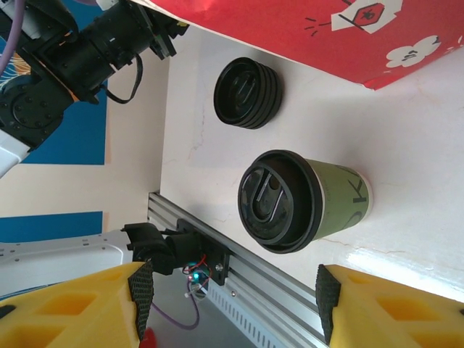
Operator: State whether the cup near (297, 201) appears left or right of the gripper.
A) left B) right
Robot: B
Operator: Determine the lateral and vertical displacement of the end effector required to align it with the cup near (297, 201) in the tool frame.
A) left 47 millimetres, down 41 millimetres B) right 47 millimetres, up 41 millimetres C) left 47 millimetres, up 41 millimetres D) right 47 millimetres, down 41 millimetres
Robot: D
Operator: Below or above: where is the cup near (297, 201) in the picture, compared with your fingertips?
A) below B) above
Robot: B
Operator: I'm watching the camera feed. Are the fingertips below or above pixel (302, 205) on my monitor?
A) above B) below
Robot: B
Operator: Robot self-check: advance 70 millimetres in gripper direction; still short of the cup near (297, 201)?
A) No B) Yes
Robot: B
